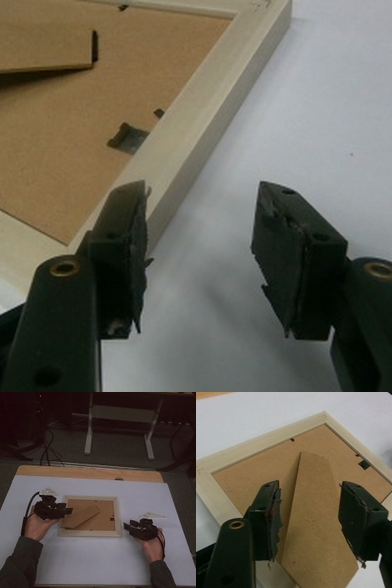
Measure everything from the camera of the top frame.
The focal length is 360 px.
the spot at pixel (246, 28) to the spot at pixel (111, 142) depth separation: 2.6 cm
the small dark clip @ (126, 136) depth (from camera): 16.3 cm
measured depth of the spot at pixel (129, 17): 21.9 cm
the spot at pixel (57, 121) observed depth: 17.5 cm
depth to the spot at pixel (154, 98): 17.5 cm
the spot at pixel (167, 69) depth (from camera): 18.6 cm
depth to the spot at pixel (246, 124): 17.8 cm
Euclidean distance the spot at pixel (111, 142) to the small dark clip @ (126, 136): 0.7 cm
